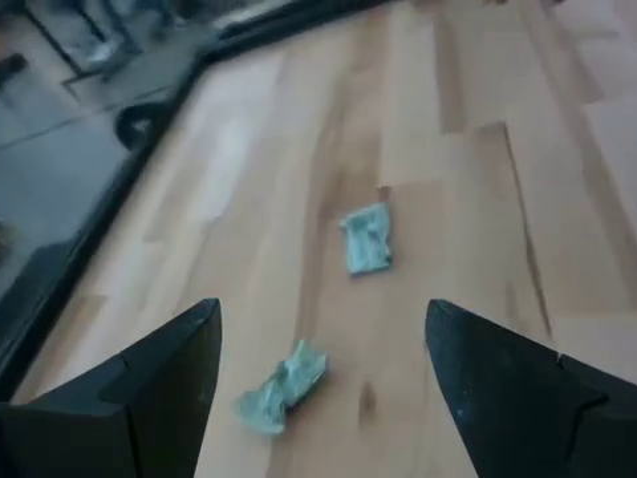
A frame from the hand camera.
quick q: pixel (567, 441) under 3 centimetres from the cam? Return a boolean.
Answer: false
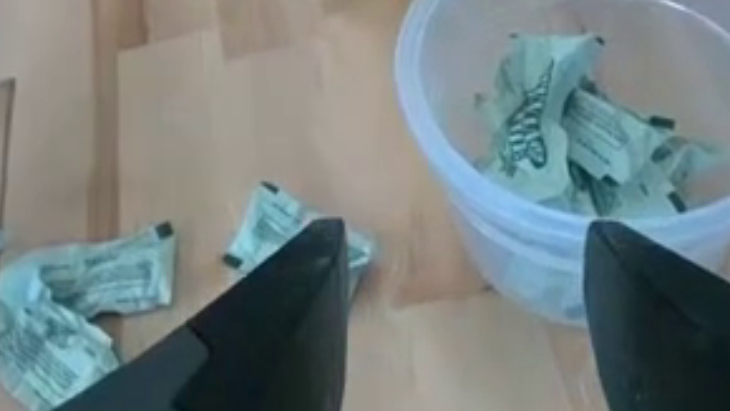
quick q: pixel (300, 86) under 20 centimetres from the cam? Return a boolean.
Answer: false
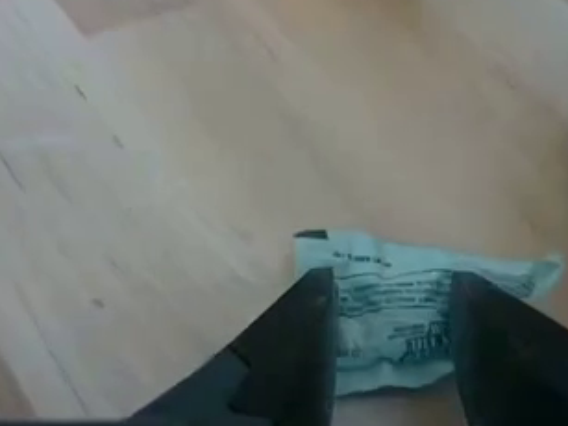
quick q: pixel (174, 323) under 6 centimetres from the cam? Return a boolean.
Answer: false
